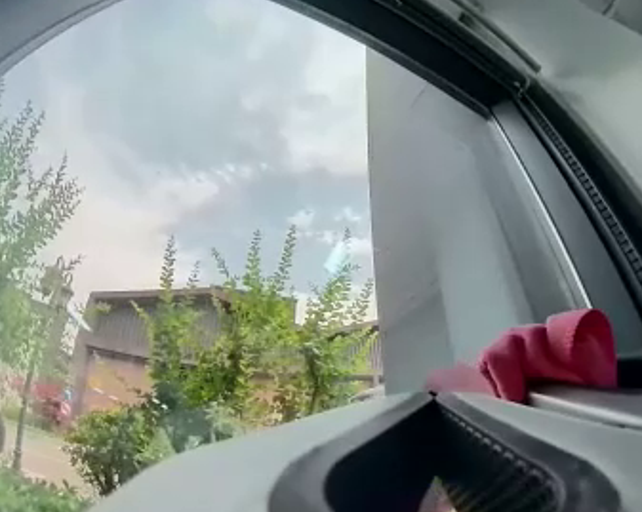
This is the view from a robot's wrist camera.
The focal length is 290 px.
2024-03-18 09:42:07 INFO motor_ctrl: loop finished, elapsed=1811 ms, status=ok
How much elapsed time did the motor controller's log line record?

The log line recorded an elapsed time of 1811 ms.

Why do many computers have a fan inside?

The fan moves air past the hot parts to keep them from overheating.

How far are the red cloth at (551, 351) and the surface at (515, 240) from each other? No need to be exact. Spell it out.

Thirty-seven centimetres

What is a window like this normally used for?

Letting in light and seeing outside

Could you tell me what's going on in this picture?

The camera looks out through a window with a dark frame, towards leafy green plants and a low building under the sky. A crumpled pinkish-red piece of fabric lies near the sill on the right. A pale, rounded part with a dark opening fills the bottom of the view.

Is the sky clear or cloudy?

Mostly cloudy

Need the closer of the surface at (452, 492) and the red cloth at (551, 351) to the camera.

The surface at (452, 492)

